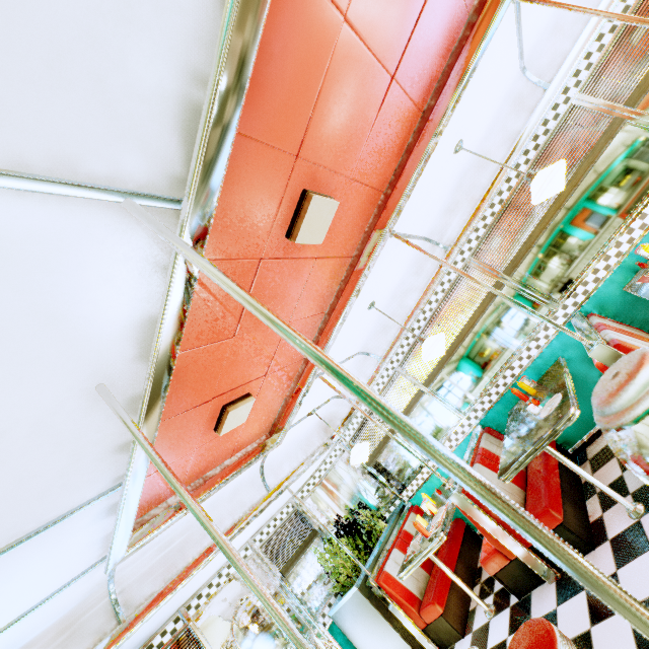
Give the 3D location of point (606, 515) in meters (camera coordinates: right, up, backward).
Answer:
(2.64, -1.79, -3.04)

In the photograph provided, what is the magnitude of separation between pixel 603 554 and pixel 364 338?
11.0 ft

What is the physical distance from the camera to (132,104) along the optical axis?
1057 millimetres

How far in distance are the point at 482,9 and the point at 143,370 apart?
3396 mm

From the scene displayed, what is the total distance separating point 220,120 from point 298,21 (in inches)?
26.9

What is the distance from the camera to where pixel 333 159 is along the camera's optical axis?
2.16 m

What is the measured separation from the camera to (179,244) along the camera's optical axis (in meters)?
1.05

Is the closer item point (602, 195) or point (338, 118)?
point (338, 118)

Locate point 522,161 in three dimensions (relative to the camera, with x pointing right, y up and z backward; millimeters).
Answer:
(2419, 1986, -3959)

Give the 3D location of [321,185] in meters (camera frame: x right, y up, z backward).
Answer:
(-0.02, 0.96, -2.23)

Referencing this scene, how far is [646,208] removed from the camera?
3.46 m

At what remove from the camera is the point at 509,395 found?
4508 millimetres

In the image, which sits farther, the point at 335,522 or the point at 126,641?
the point at 335,522

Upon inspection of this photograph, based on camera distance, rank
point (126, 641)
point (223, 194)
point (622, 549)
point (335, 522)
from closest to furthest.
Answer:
point (223, 194) → point (622, 549) → point (126, 641) → point (335, 522)

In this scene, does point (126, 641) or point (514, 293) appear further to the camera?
point (514, 293)

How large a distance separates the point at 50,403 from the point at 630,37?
18.8ft

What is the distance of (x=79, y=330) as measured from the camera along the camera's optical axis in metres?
1.36

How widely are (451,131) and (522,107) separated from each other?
1.45 metres

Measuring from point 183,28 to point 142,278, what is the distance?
3.02ft

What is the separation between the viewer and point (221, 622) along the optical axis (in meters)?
4.12

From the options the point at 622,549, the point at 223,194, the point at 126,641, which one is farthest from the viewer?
the point at 126,641

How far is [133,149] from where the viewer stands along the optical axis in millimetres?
1133

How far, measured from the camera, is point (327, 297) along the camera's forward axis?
133 inches
